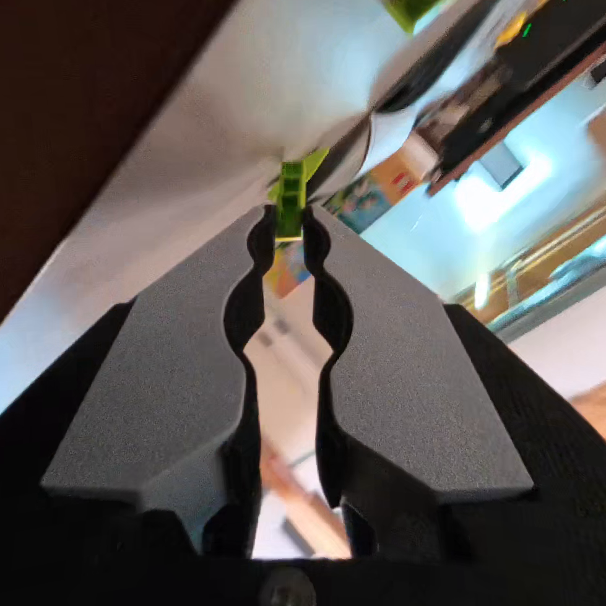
the spot at pixel column 360, row 390 or the spot at pixel column 575, row 5 in front: the spot at pixel column 360, row 390
greater camera distance (the spot at pixel column 501, row 319, the spot at pixel column 163, row 494): the spot at pixel column 501, row 319
camera-to-spot at pixel column 194, row 408 distance: 77 mm
camera-to-spot at pixel column 325, row 22 distance: 84 mm
depth to the spot at pixel column 413, row 484: 68 mm
direct distance the spot at pixel column 194, row 408–the spot at pixel column 575, row 5: 639 mm
